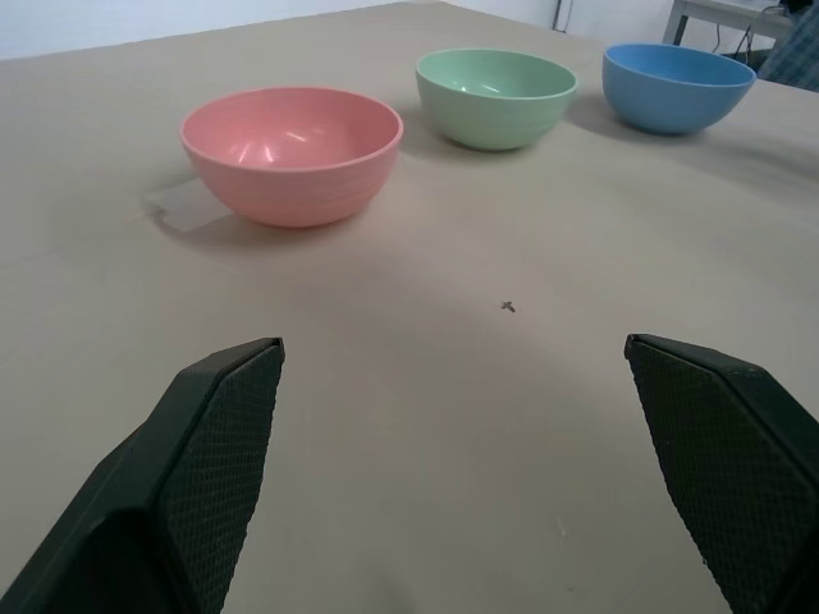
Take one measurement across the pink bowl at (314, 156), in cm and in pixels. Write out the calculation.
Real span ~ 11.3 cm
Opposite edges: (190, 156), (396, 156)
Span in the image = 396 - 190 = 206 px
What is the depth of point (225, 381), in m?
0.074
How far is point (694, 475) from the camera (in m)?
0.079
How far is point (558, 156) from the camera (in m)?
0.403
